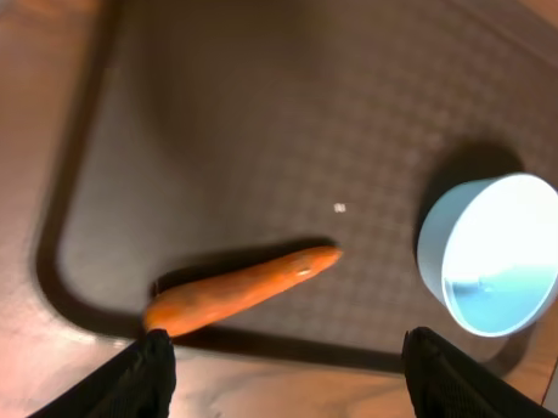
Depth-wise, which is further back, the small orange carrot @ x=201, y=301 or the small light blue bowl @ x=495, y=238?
small light blue bowl
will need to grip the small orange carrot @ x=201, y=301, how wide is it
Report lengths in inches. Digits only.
0.9
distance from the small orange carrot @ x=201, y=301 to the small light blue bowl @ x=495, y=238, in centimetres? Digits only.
24.5
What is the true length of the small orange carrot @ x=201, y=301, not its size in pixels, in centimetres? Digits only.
13.3
